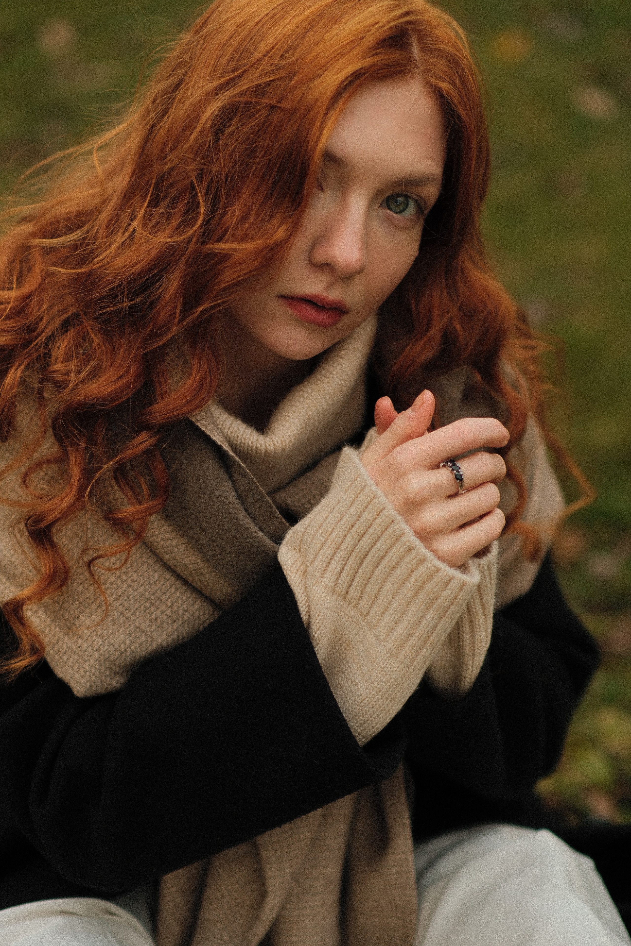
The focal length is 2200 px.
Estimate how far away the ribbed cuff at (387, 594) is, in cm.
116.0
